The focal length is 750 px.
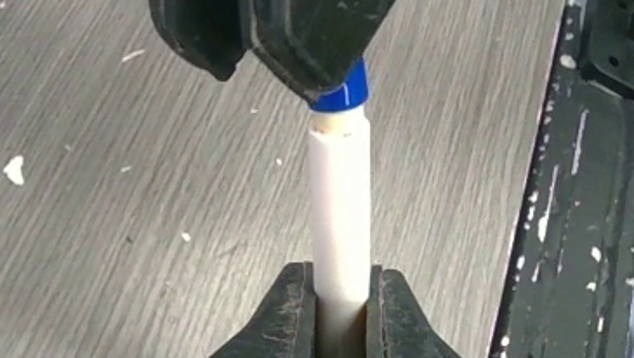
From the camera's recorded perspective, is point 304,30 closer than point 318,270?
Yes

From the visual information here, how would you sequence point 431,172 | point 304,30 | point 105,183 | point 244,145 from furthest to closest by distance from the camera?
1. point 431,172
2. point 244,145
3. point 105,183
4. point 304,30

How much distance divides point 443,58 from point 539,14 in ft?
0.228

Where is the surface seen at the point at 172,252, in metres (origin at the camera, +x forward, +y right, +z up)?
(0.270, -0.051, -0.026)

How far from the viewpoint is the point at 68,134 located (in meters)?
0.275

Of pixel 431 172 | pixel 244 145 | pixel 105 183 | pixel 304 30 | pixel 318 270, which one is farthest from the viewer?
pixel 431 172

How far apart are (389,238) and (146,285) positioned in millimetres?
97

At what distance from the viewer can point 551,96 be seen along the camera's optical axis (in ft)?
1.191

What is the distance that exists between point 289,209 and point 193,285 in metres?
0.049

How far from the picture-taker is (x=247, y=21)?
8.0 cm

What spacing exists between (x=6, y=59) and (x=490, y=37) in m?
0.217

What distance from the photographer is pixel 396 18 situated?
0.349 meters

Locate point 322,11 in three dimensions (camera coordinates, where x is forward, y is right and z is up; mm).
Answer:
(80, 1, 18)

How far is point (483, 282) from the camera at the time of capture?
308mm

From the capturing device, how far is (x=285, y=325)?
0.351 feet

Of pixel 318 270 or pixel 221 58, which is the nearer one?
pixel 221 58

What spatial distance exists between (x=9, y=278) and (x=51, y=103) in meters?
0.067

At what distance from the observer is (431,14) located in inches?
14.04

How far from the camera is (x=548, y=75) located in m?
0.368

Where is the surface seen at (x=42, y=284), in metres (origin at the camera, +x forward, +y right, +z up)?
(0.251, -0.091, -0.035)

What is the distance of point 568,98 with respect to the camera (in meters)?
0.365

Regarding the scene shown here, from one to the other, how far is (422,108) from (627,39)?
0.428 ft

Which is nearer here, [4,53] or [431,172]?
[4,53]
